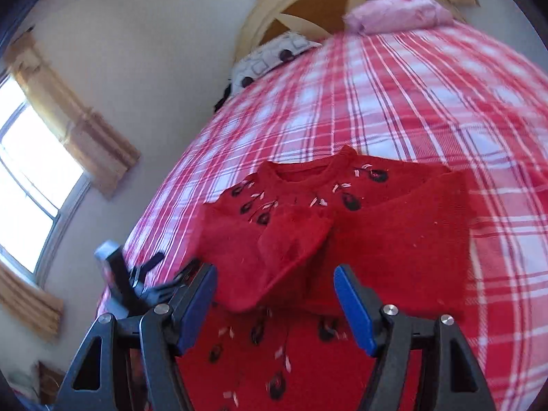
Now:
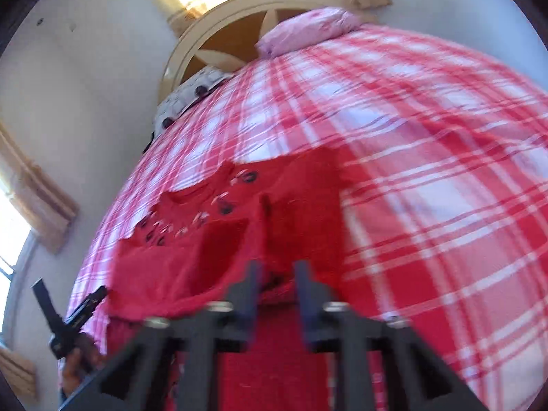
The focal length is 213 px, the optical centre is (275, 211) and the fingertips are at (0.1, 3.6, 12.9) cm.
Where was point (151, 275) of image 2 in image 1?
[251, 256]
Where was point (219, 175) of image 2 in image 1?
[339, 161]
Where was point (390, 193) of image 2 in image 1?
[502, 234]
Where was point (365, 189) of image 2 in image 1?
[485, 224]
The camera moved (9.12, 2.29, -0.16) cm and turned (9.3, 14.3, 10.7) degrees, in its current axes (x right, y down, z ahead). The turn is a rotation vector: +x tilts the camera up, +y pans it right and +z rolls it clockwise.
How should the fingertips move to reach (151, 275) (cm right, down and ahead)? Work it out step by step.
Same point in image 1: (251, 256)
Lens distortion: too large to triangulate
Depth ≈ 24.2 cm
Right of the camera ≈ -16.6 cm
Down from the camera ≈ 8.6 cm
From the fingertips = (right, down, depth) − fingertips = (-16.6, 8.6, 24.2) − (0.1, 3.6, 12.9) = (-16.7, 5.0, 11.3) cm
Between the fingers? no
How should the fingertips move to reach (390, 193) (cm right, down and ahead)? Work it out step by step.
Same point in image 1: (502, 234)
Lens distortion: too large to triangulate
Depth ≈ 16.6 cm
Right of the camera ≈ 10.1 cm
Down from the camera ≈ -1.6 cm
From the fingertips = (right, down, depth) − fingertips = (10.1, -1.6, 16.6) − (0.1, 3.6, 12.9) = (10.0, -5.2, 3.7) cm
Between the fingers? no
